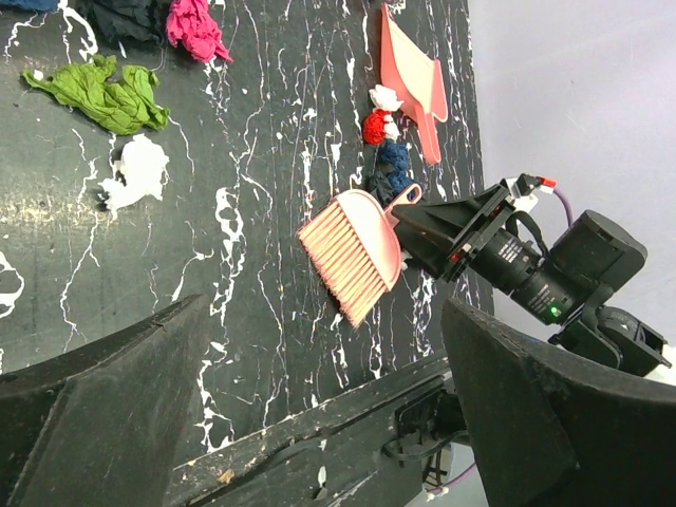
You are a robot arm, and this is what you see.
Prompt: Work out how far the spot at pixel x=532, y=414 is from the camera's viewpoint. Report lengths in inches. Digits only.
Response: 3.3

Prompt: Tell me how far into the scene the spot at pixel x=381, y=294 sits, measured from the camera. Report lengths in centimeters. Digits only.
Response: 45.6

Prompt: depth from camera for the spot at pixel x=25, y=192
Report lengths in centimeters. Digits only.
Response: 23.1

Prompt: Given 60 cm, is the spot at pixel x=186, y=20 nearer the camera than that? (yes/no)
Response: Yes.

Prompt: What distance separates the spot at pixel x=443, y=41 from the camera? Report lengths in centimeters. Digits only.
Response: 67.0

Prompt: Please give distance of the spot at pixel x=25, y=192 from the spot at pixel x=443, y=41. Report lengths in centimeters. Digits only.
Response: 64.8

